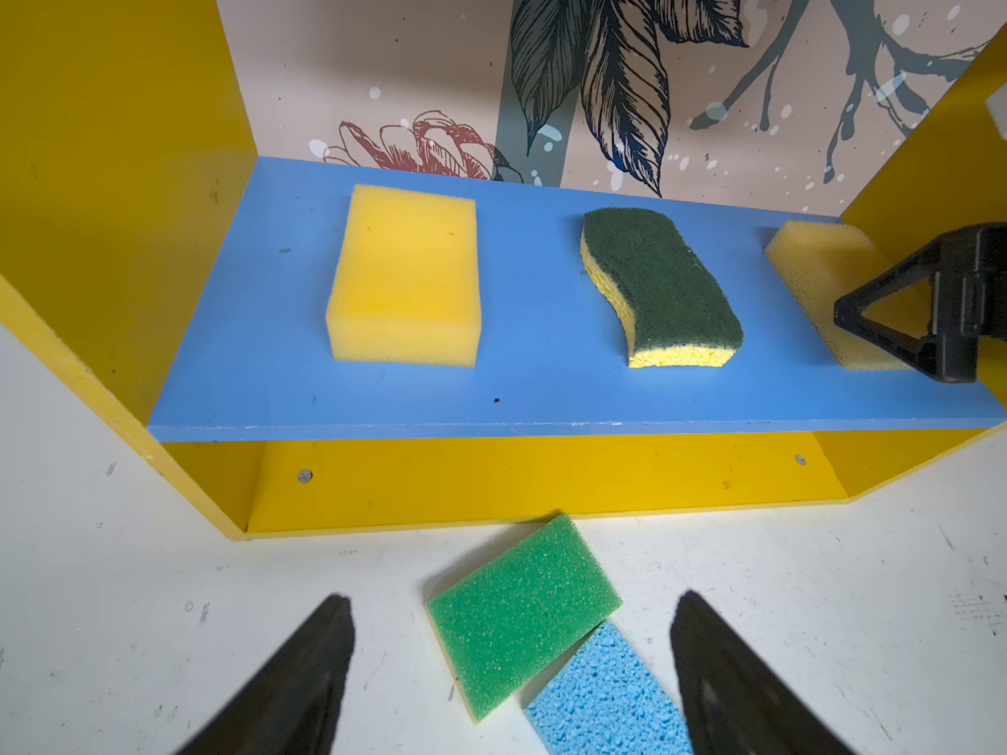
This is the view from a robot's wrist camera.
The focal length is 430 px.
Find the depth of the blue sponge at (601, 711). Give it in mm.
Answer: 256 mm.
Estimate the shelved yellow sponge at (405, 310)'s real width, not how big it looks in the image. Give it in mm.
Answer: 68 mm.
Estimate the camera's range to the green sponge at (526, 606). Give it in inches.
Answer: 10.9 in.
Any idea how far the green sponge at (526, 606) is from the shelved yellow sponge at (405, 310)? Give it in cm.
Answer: 19.7 cm.
